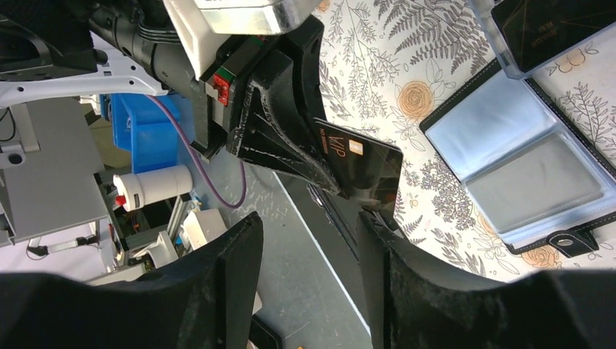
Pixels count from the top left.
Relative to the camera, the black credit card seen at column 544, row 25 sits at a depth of 214 mm.
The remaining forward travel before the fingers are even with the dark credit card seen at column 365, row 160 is 49 mm.
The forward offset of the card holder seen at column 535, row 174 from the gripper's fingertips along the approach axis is 89 mm.
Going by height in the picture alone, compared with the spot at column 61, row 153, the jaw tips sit lower.
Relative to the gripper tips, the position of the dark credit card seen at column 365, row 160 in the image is higher.
